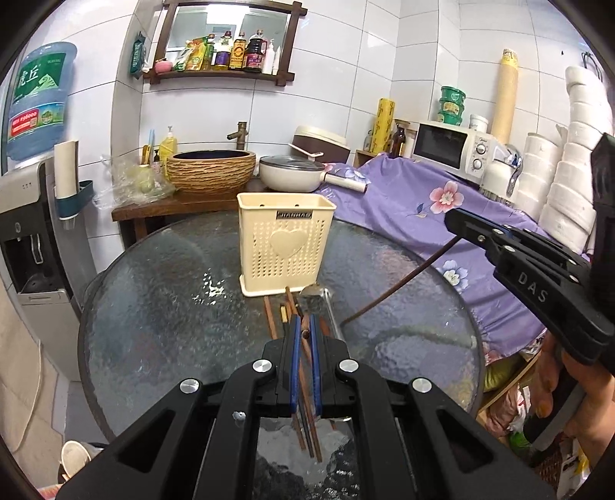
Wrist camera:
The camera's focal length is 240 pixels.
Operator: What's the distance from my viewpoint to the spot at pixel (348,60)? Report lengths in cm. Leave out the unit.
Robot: 104.3
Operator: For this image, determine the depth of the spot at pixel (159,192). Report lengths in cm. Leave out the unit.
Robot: 73.4
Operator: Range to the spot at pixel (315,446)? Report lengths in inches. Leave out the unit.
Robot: 7.5
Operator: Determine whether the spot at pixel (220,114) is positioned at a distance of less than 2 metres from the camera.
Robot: yes
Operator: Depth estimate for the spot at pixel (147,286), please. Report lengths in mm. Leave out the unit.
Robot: 359
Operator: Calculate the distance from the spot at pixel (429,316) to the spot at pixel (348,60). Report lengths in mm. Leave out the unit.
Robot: 1474
